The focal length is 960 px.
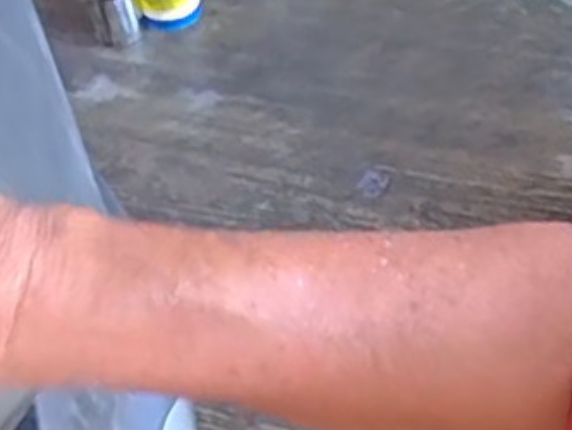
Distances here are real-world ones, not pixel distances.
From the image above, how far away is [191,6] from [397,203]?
0.466 meters

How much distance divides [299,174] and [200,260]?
0.870m

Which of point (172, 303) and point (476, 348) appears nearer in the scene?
point (172, 303)

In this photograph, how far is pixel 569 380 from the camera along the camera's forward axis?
32.7cm

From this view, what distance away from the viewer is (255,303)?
0.299m

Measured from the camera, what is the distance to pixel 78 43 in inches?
52.92

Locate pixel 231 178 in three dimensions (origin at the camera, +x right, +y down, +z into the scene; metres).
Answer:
(-0.064, -0.044, 1.170)

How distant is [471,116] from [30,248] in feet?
3.239

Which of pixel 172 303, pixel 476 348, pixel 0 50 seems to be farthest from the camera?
pixel 0 50

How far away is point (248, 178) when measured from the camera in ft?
3.840

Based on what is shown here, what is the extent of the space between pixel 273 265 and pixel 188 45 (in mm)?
1099

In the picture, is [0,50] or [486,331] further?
[0,50]

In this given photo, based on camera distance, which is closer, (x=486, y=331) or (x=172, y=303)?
(x=172, y=303)

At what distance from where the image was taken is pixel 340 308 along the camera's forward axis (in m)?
0.308

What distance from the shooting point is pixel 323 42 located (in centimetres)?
130.9

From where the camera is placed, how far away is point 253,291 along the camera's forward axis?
301 mm

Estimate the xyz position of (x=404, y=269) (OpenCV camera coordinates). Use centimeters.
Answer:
(4.0, 1.8, 32.4)

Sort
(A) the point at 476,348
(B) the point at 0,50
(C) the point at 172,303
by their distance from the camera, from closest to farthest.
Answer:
1. (C) the point at 172,303
2. (A) the point at 476,348
3. (B) the point at 0,50

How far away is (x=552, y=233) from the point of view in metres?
0.342

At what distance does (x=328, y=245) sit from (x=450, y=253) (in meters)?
0.043

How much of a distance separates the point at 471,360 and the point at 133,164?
90.8 cm

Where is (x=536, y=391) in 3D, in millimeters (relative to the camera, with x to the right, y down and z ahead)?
(87, 61, 325)

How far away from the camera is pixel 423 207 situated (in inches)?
43.98
